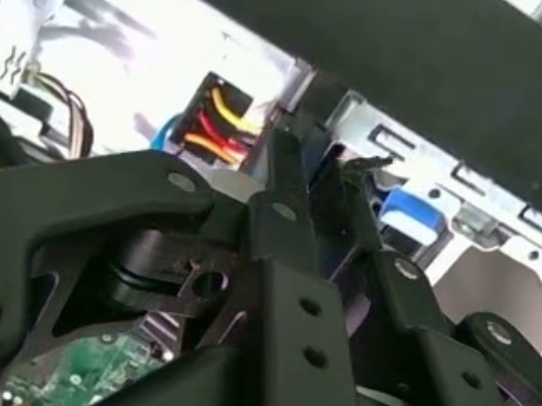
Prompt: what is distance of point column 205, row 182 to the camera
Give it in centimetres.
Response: about 11.5 cm

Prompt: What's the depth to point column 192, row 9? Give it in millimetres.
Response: about 157 mm

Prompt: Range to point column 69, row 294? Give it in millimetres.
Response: about 98 mm

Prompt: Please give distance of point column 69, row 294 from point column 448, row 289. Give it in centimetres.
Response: about 25.7 cm

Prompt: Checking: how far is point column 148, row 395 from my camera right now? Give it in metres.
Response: about 0.073 m

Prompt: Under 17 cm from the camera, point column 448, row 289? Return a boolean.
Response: false

